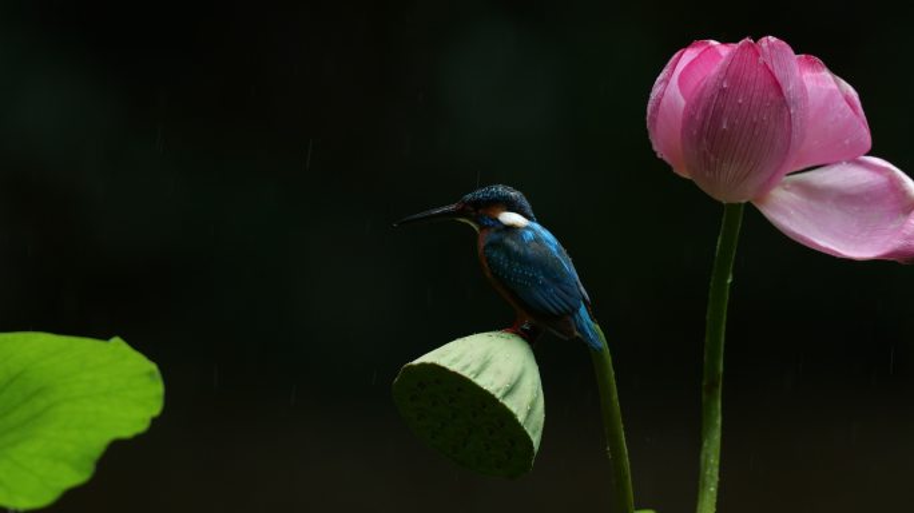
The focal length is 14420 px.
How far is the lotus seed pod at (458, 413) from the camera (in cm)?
911.4
